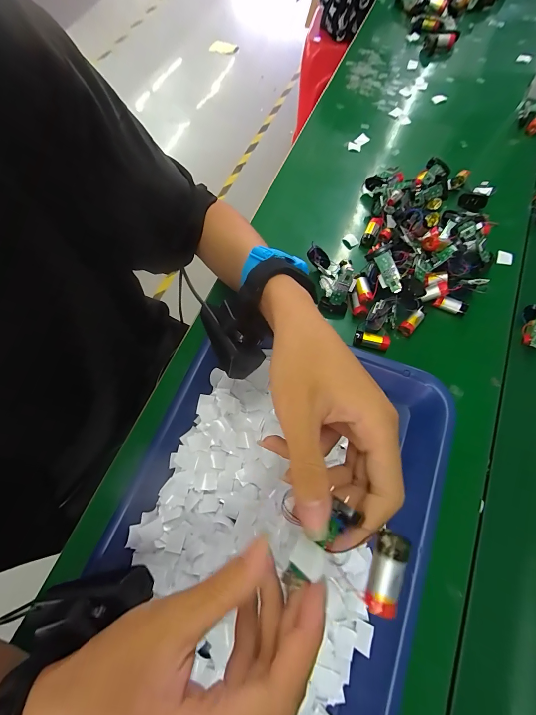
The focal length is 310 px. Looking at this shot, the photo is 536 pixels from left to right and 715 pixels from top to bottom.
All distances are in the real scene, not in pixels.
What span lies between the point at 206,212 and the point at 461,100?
0.48m

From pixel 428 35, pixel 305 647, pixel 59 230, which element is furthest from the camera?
pixel 428 35

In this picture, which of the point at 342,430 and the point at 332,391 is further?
the point at 342,430

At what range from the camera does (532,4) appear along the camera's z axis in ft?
1.95

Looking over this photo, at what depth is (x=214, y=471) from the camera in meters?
0.29

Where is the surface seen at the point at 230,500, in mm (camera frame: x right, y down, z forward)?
(-35, 133, 291)

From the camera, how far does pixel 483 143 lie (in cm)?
47.1

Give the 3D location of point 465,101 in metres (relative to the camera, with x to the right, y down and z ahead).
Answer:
(0.310, -0.403, 0.494)

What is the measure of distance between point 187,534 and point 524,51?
89.7 centimetres

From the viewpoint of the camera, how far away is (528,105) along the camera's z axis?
46.2 cm

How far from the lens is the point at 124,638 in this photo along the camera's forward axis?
0.15 meters

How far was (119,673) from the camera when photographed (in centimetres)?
13.7

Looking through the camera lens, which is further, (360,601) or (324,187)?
(324,187)

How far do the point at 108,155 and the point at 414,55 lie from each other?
2.161ft

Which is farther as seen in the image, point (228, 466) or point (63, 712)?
point (228, 466)

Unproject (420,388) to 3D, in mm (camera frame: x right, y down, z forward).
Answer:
(147, 30, 303)

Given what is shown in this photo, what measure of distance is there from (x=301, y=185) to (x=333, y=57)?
0.99 m

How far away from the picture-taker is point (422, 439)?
0.30 m

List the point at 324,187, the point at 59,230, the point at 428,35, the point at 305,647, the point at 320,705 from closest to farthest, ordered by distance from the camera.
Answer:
the point at 305,647 → the point at 59,230 → the point at 320,705 → the point at 324,187 → the point at 428,35

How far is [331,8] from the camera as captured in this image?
96.8 cm

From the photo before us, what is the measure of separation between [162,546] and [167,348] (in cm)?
25.2

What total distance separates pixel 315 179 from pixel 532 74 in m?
0.40

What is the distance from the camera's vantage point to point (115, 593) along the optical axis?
19.3cm
